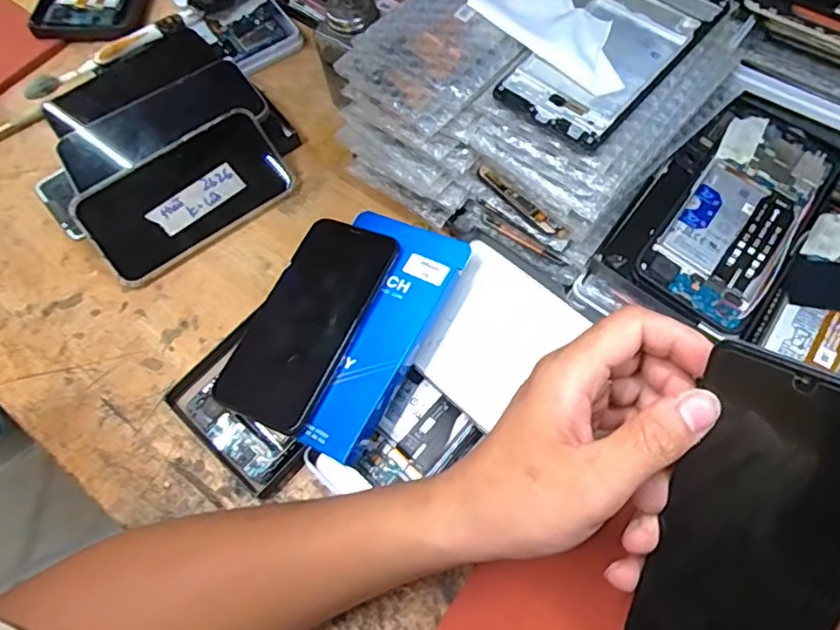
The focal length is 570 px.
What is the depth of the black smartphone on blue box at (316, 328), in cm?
36.6
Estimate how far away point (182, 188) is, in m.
0.442
